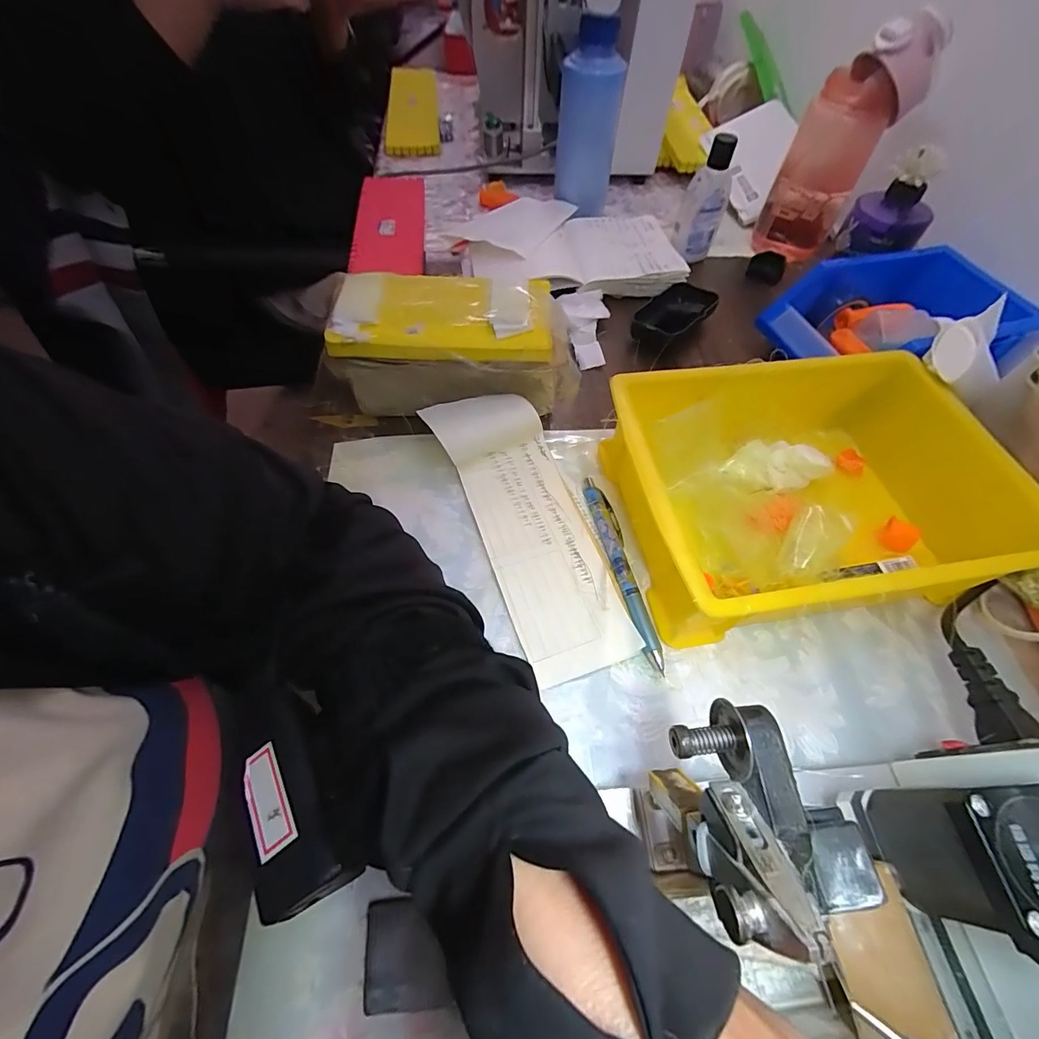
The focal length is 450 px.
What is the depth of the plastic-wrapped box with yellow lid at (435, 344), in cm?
35.7
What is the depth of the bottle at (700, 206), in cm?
50.0
